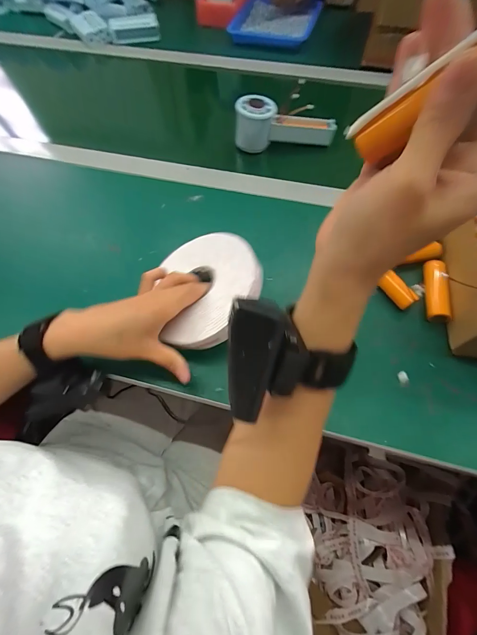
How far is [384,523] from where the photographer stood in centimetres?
57.9

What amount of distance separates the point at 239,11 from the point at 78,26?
1.188 ft

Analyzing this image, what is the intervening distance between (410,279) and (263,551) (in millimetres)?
320

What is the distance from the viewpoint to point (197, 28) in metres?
0.72

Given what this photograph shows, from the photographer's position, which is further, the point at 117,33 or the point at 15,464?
the point at 117,33

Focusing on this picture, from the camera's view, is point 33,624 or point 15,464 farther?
point 15,464

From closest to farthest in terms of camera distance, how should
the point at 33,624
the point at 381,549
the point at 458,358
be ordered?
the point at 33,624 < the point at 458,358 < the point at 381,549

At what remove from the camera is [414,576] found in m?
0.56

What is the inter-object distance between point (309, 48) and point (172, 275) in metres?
0.62

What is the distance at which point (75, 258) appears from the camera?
53.7cm

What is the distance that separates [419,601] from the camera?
54.1 cm

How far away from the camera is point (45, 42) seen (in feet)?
2.19

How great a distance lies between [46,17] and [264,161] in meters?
0.69

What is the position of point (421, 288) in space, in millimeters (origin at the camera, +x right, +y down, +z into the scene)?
(214, -34, 353)

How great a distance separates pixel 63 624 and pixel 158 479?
24.8 centimetres

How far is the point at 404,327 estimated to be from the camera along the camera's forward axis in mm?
334

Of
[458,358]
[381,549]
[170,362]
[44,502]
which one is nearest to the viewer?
[44,502]

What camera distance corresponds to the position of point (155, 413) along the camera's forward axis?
1.605ft

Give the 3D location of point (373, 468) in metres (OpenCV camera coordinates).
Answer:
(0.286, 0.320, 0.641)

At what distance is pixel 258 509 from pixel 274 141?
499 mm

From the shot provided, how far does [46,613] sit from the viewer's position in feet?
0.46

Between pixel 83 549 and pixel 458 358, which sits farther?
pixel 458 358

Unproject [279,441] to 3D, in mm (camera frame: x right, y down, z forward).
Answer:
(27, 84, 202)
